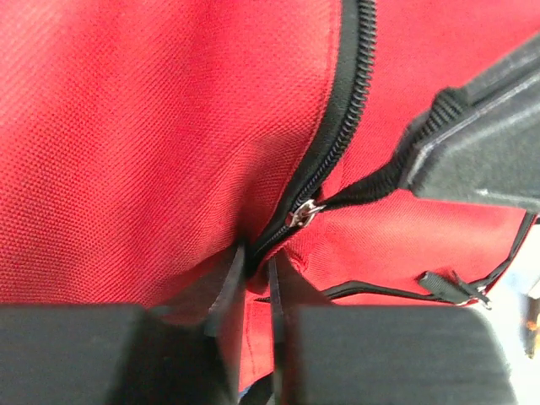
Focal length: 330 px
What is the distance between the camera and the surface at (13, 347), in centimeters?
About 3.1 centimeters.
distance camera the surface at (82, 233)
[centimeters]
About 10.4 centimeters.
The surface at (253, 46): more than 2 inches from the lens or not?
Yes.
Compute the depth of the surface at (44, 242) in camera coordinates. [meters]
About 0.097 meters.
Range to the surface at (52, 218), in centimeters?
About 9.6 centimeters.
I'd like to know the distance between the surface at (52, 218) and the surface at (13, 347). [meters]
About 0.077 meters.
